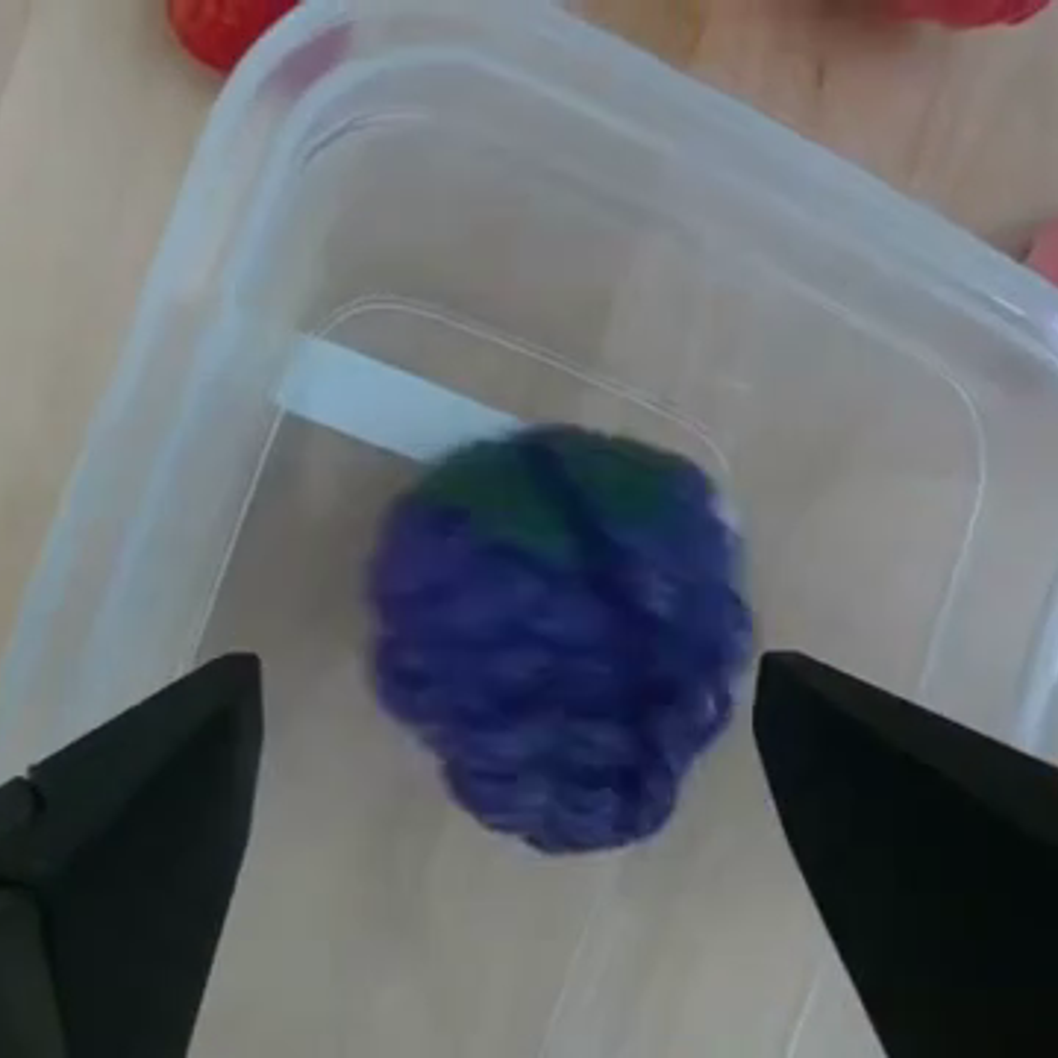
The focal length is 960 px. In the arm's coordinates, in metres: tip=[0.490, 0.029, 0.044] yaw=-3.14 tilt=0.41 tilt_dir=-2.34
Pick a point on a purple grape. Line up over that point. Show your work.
Purple grape: at (556, 636)
Where the gripper would land: (484, 686)
Error right in the image: about 0.009 m
Error up in the image: about 0.007 m
Image right, in the arm's axes = (cos(yaw), sin(yaw)) = (cos(-3.14), sin(-3.14)) = (-1.000, -0.002)
Image up, in the arm's axes = (-sin(yaw), cos(yaw)) = (0.002, -1.000)
Move = error right * image right + error up * image up = 0.009 * (-1.000, -0.002) + 0.007 * (0.002, -1.000) = (-0.009, -0.007) m
New position = tip + move = (0.490, 0.029) + (-0.009, -0.007) = (0.481, 0.022) m
Distance to move = sqrt((-0.009)^2 + (-0.007)^2) = 0.011 m
Lined up already (within 0.02 m)? 0.011 < 0.02, so yes
